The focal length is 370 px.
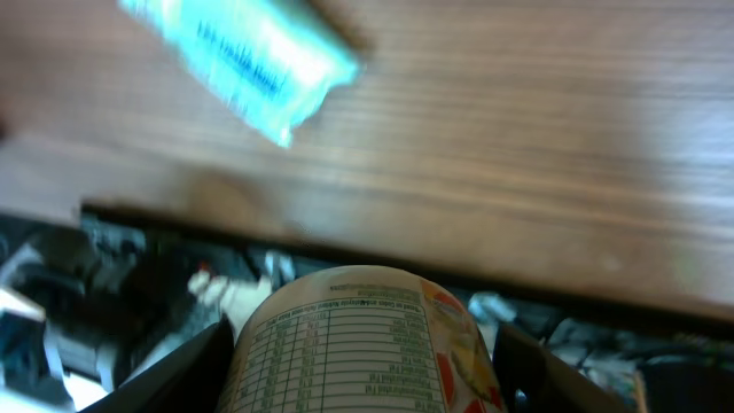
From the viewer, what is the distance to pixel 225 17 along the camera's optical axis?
0.182m

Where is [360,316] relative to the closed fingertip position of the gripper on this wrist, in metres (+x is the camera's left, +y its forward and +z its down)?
(0.000, -0.022, -0.013)

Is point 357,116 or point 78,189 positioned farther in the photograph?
point 78,189

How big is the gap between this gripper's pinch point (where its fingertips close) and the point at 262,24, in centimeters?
15.8

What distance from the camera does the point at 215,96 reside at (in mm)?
264

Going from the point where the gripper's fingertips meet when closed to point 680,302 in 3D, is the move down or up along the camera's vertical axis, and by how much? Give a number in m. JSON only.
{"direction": "down", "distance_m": 0.040}

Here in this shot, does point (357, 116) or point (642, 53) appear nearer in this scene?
point (642, 53)

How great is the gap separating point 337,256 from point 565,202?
0.216m

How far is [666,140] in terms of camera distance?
0.194 m

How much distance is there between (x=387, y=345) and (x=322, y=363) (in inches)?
0.47

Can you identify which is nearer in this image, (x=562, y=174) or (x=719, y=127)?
(x=719, y=127)

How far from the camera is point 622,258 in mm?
267

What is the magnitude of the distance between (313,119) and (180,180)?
181 millimetres

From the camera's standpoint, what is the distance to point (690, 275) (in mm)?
260

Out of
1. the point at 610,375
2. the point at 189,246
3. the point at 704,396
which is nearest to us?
the point at 704,396

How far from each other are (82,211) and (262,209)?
0.902 feet

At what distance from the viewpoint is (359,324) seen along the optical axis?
0.235 feet

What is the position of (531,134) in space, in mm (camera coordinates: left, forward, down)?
(-97, 215, -41)

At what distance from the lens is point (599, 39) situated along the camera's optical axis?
0.169 metres

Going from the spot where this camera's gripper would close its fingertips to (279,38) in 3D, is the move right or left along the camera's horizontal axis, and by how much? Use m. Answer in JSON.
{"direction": "left", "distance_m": 0.042}

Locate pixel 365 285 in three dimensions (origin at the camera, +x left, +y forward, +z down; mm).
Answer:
(0, 81, 17)

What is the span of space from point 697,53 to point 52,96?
444 millimetres

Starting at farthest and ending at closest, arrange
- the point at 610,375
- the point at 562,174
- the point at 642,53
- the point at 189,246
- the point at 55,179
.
the point at 55,179
the point at 189,246
the point at 610,375
the point at 562,174
the point at 642,53

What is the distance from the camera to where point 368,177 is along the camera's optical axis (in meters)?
0.280

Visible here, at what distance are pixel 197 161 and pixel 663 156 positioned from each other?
0.334 meters

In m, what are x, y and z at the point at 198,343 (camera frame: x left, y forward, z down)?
(0.035, 0.079, 0.030)

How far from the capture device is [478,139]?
0.747 ft
